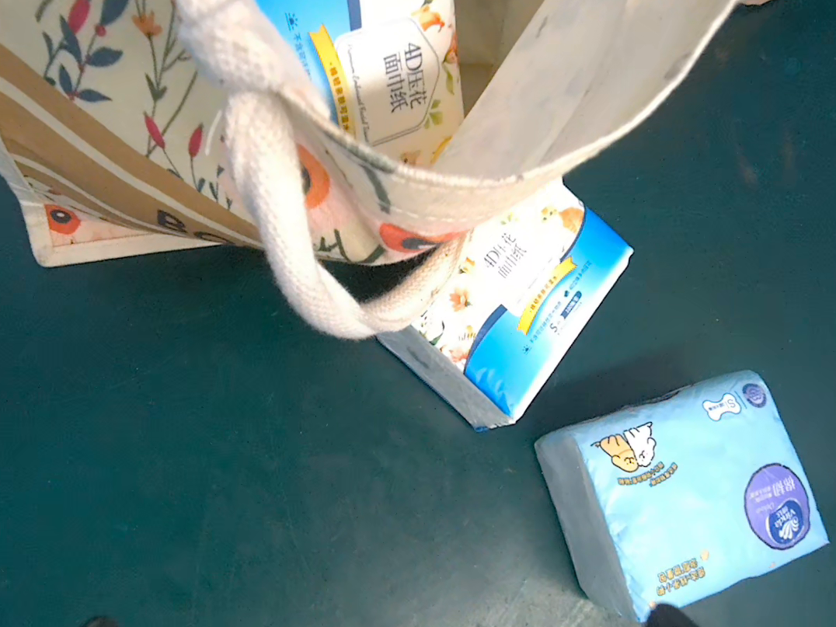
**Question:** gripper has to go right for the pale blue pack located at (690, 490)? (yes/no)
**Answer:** Yes.

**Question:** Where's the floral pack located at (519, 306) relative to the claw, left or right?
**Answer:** right

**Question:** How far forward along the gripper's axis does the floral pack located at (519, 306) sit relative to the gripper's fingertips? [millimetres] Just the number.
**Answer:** 193

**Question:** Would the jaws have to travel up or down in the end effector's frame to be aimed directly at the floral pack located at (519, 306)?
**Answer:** down

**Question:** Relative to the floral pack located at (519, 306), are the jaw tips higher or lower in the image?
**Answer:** Lower.

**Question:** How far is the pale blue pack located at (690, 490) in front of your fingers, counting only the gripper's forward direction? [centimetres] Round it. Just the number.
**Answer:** 15

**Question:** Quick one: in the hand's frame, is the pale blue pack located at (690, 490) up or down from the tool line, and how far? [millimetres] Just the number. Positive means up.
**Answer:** -126

